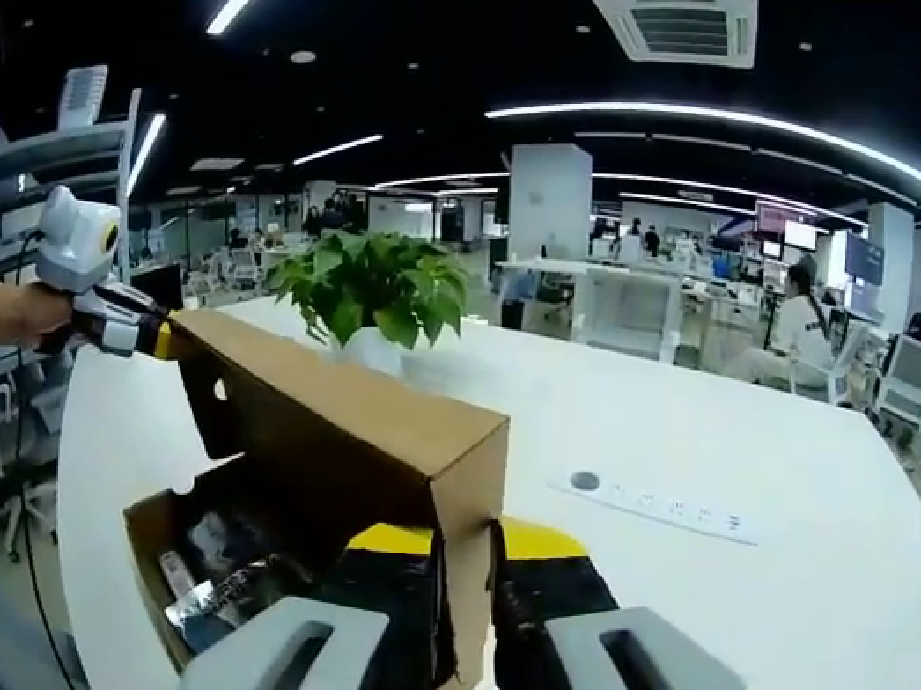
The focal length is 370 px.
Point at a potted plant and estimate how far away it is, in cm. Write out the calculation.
Pixel: (368, 291)
Endpoints: (335, 233), (411, 348)
Size in pixels = sqrt((411 - 335)^2 + (348 - 233)^2) = 138 px
Physical size: about 24.1 cm
Depth = focal length * physical size / size in pixels = 370 * 24.1 / 138 = 64.6 cm
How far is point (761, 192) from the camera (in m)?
4.34
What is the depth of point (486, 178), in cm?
559.3
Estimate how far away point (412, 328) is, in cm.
65.9
